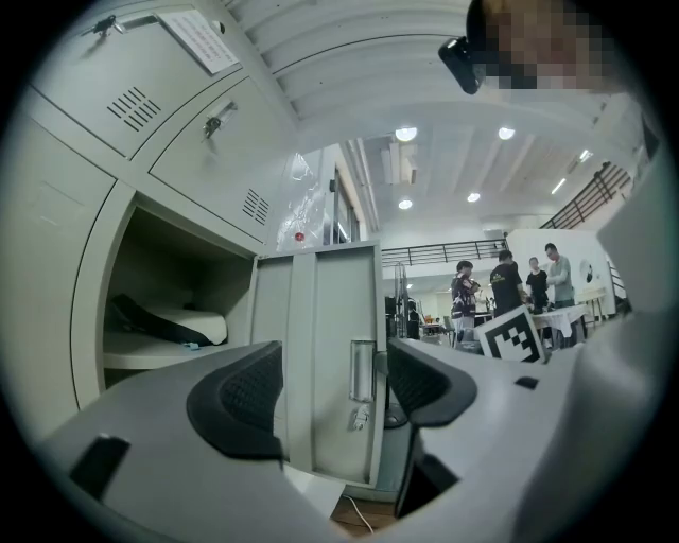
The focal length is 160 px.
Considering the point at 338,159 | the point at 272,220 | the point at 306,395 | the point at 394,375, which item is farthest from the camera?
the point at 338,159

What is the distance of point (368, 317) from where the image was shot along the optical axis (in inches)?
8.69

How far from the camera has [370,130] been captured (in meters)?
1.049

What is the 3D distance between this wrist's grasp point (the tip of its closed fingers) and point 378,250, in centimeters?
16.7

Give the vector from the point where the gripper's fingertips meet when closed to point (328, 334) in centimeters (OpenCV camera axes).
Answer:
(-2.4, 4.7, 12.0)

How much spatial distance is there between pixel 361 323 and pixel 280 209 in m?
0.364

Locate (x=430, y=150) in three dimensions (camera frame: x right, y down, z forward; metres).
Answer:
(2.405, -3.111, 3.309)

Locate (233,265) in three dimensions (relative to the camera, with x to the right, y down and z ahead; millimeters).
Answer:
(-277, -6, 380)

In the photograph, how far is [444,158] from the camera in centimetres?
337.6

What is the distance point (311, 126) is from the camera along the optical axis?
1.069 m

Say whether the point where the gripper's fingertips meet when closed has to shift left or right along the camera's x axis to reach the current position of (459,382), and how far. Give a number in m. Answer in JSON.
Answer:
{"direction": "right", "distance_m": 0.033}

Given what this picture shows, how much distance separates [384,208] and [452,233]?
8.905 ft

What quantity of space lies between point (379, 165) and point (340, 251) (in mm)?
4971

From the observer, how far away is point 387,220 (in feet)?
19.767

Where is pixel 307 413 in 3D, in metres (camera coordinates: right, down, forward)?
(-0.045, 0.208, 0.180)

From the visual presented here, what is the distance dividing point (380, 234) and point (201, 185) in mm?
6474

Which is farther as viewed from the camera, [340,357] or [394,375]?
[340,357]

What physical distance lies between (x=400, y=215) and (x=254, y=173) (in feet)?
20.442

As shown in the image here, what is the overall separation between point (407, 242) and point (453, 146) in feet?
11.737

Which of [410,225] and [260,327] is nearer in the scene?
[260,327]

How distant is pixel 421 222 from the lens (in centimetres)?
557.2

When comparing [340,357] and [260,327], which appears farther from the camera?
[260,327]

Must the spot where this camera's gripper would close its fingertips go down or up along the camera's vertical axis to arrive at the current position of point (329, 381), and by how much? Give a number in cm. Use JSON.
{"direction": "down", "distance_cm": 11.1}

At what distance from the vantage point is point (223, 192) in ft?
0.784

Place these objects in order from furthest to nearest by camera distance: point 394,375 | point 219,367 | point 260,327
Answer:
point 260,327 > point 394,375 > point 219,367

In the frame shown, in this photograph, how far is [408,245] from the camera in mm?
5836

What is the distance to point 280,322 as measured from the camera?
0.260m
